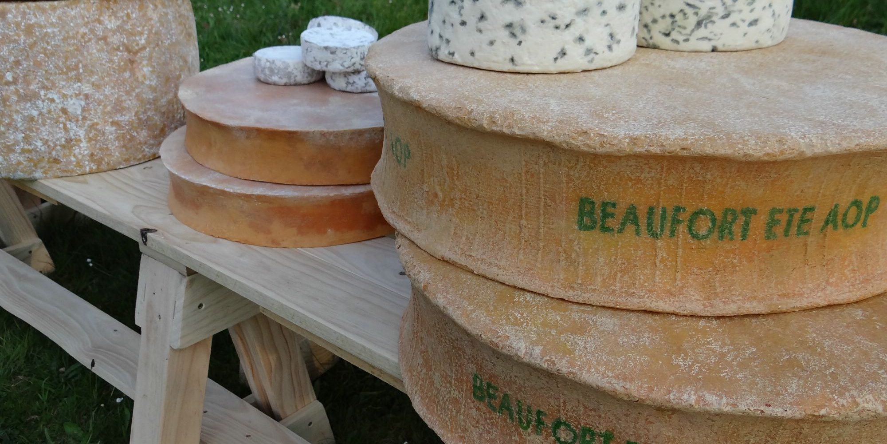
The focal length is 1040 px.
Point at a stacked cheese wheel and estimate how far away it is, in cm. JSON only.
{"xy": [274, 158], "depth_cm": 175.2}
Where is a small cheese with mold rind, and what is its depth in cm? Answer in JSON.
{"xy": [335, 49], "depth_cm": 184.5}
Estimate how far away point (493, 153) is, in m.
1.302
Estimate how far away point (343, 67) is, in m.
1.874
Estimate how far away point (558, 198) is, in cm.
128.6
